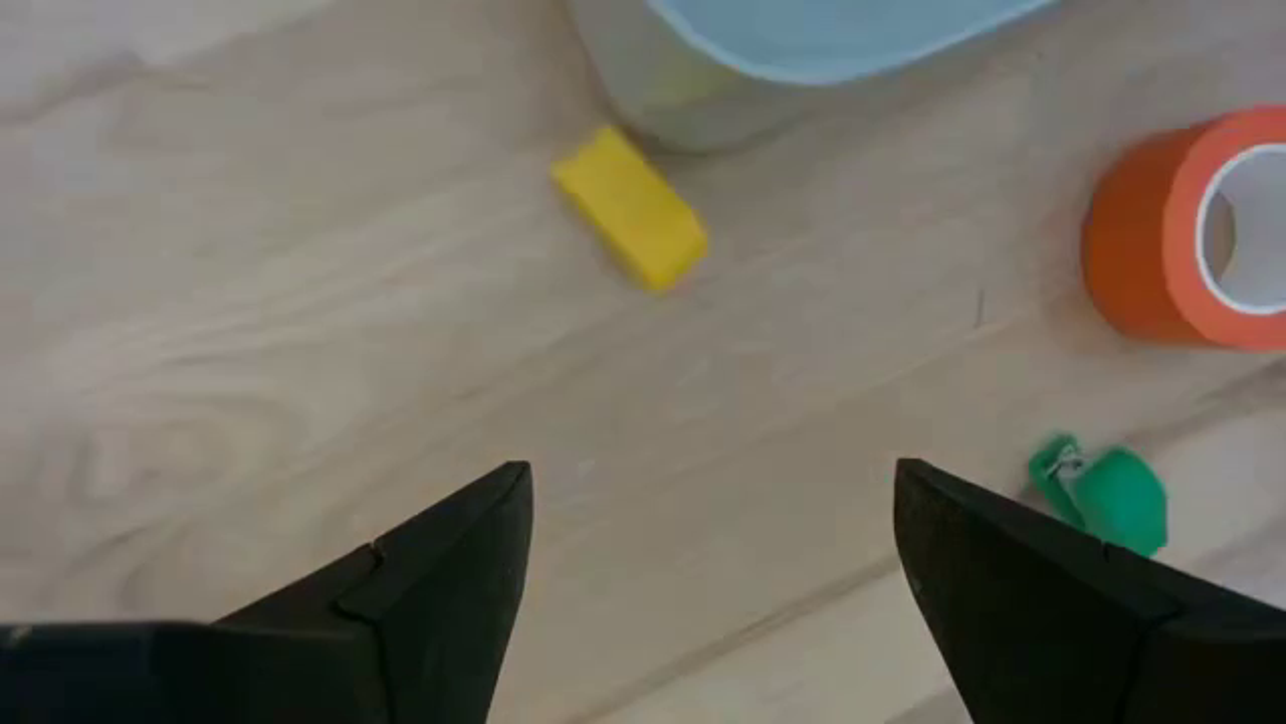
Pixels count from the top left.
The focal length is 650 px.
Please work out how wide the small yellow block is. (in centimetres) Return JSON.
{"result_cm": 1.8}
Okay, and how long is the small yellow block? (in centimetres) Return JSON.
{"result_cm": 3.7}
